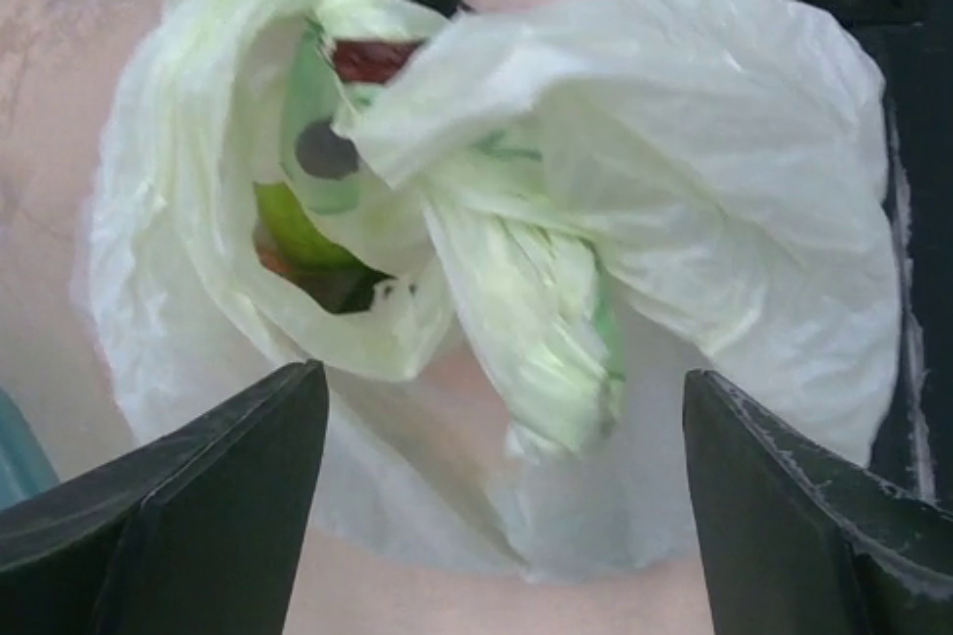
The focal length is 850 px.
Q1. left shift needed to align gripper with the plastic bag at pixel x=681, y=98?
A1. No

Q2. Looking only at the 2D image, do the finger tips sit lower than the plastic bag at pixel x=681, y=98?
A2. Yes

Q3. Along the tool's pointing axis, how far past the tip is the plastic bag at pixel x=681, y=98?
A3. 24 millimeters

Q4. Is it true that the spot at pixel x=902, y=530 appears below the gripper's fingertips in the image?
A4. Yes

